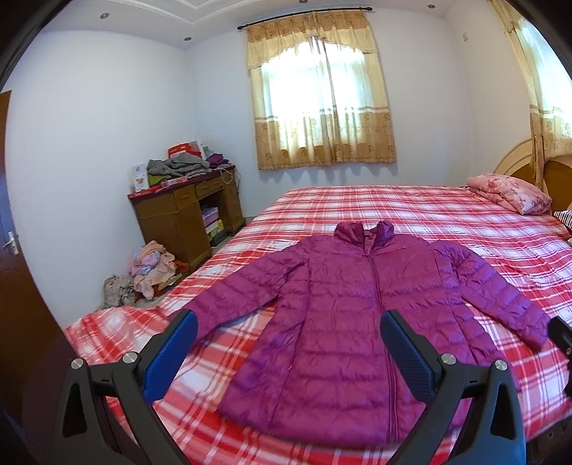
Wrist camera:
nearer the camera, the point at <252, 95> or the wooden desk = the wooden desk
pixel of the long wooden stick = no long wooden stick in this image
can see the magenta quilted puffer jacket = yes
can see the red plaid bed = yes
